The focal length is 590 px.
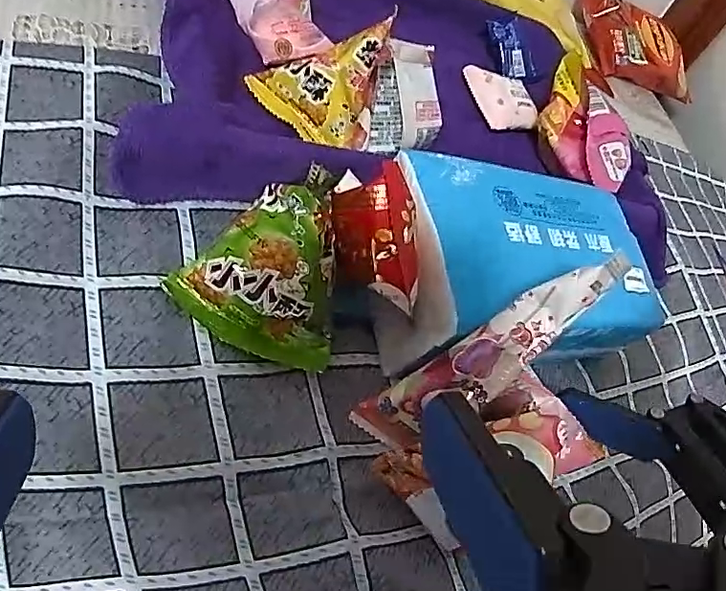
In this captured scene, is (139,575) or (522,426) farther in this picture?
(522,426)

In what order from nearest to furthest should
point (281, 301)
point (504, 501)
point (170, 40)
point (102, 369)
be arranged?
point (504, 501)
point (102, 369)
point (281, 301)
point (170, 40)

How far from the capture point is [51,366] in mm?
190

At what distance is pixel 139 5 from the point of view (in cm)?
30.7

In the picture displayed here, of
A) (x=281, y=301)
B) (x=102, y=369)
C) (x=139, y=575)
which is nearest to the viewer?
(x=139, y=575)

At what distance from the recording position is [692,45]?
27.19 inches

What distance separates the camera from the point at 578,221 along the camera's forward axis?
0.284 m

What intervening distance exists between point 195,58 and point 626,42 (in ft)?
1.790

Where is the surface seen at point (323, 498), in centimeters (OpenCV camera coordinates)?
(-1.2, 7.7, 21.6)

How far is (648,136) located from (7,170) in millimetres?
582

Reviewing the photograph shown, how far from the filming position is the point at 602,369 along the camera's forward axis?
0.331 metres

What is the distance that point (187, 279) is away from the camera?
22.7cm

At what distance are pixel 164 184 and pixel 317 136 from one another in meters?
0.090

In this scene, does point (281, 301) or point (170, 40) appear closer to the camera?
point (281, 301)

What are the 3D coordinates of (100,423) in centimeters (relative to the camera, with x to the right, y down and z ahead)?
(-9.1, 4.7, 19.1)

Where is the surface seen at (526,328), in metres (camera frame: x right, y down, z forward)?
(0.061, 0.013, 0.212)

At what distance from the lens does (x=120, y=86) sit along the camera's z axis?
0.257 metres

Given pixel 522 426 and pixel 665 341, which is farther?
pixel 665 341

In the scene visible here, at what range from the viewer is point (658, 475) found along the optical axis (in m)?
0.311

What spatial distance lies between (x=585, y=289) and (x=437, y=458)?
11.4 centimetres

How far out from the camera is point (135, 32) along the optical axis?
0.958 ft

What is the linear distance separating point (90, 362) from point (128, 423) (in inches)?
1.08

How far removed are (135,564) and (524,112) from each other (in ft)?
1.212
